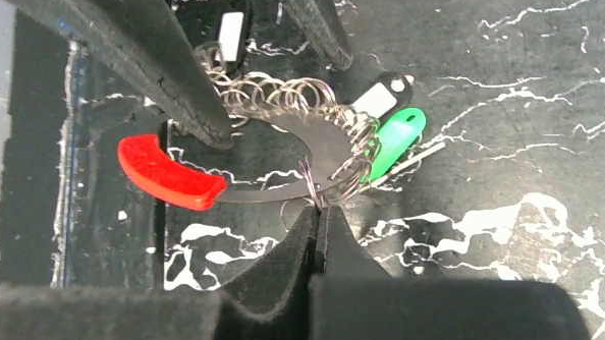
is the green tag less than 3.5 centimeters across
(yes/no)
Yes
With the wrist camera held in place, toward which side should the green tag be moved to centre it horizontally in the image?
Left
